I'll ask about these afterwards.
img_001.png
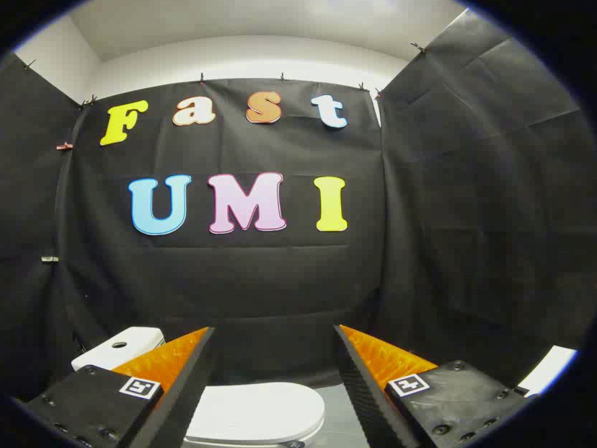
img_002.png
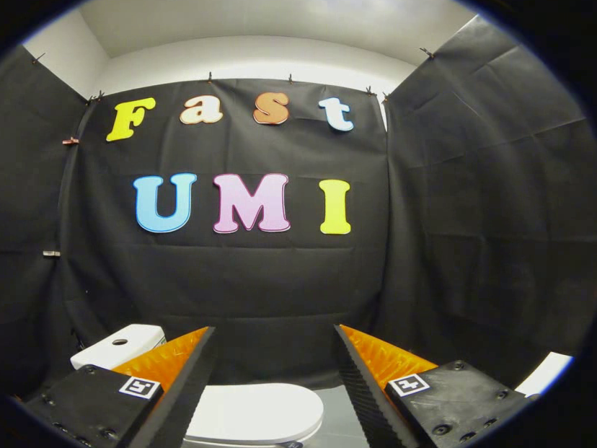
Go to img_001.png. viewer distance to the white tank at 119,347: 42.7 centimeters
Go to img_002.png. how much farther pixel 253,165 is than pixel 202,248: 15.6 centimeters
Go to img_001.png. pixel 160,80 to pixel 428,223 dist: 199.4 centimeters
